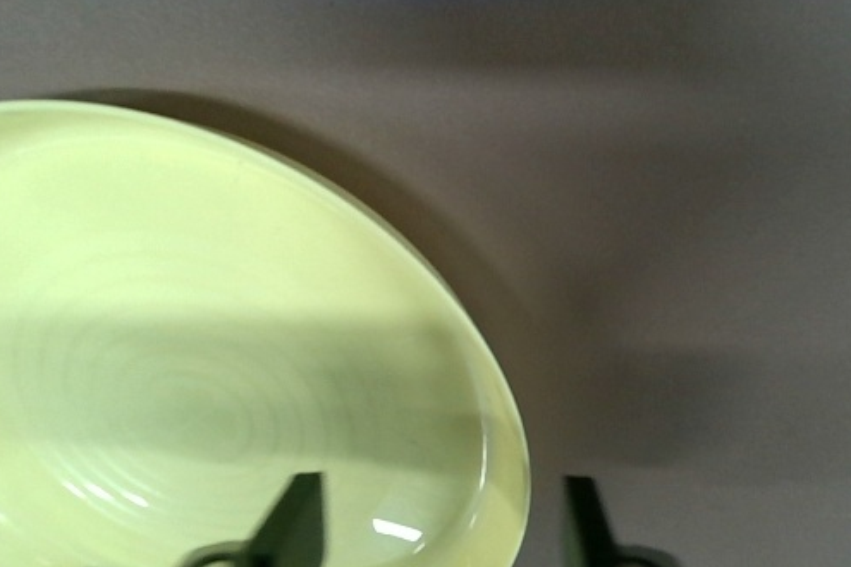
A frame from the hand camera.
Query: how much the gripper must go left-right, up-down and front-back for touching the yellow plate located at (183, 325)?
Result: left: 6.4 cm, up: 4.5 cm, forward: 0.4 cm
